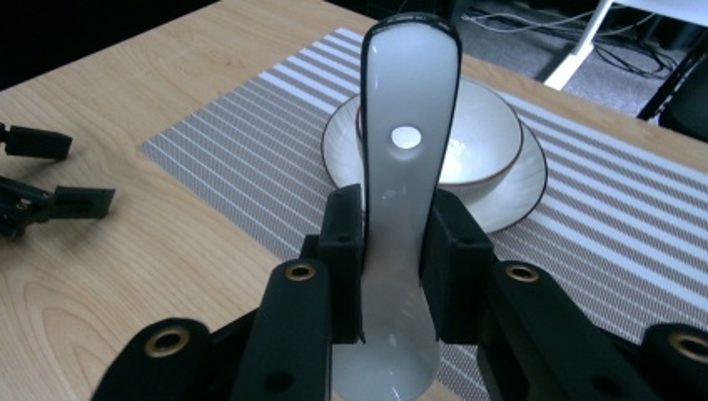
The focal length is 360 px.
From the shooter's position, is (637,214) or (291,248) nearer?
(291,248)

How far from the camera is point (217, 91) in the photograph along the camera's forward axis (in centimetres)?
39.2

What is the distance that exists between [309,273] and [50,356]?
24.5 centimetres

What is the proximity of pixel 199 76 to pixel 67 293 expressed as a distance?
262 millimetres

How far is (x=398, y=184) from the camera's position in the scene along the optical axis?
3.42 inches

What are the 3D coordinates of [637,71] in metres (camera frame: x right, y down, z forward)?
(1.229, -0.559, 1.561)

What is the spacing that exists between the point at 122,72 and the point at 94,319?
300 mm

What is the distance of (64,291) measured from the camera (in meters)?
0.247

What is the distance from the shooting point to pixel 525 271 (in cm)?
7.2

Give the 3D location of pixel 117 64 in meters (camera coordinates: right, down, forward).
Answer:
(-0.275, -0.159, 0.421)

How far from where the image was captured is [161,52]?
438mm

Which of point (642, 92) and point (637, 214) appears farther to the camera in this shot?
point (642, 92)

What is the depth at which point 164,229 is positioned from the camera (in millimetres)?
279

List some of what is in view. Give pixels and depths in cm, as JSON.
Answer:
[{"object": "white spoon", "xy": [409, 167], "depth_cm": 8.5}]

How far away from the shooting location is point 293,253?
26.9 cm

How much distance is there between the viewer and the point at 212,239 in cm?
27.5

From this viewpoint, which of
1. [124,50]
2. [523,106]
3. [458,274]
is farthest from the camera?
[124,50]

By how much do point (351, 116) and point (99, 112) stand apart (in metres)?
0.258
